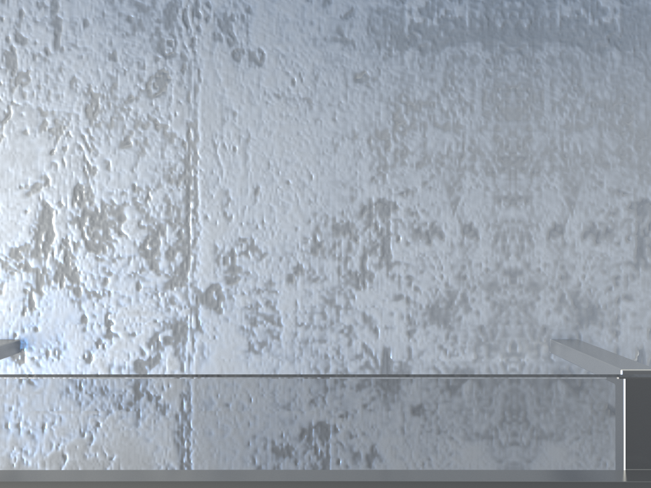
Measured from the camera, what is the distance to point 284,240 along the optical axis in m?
0.64

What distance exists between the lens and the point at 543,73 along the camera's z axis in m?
0.64

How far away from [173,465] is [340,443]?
133mm

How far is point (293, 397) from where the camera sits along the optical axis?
17.6 inches

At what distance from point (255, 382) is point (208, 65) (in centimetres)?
37

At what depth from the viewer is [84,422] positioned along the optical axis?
447 millimetres

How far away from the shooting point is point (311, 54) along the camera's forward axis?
0.64 meters

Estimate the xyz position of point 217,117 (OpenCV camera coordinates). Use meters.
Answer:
(-0.12, -0.14, 0.64)

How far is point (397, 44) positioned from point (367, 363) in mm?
362

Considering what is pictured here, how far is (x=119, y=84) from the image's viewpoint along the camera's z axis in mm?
637

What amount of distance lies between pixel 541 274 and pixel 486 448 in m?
0.26

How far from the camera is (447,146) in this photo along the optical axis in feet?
2.09

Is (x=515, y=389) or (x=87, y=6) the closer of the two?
(x=515, y=389)

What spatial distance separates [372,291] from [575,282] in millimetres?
229

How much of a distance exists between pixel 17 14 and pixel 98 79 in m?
0.12

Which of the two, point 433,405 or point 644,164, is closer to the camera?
point 433,405

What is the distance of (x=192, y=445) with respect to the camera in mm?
447

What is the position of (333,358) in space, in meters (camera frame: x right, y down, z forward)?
(0.01, 0.13, 0.64)

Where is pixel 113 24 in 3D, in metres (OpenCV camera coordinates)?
(-0.24, -0.25, 0.64)

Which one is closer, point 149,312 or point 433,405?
point 433,405

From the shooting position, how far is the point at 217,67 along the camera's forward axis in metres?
0.64
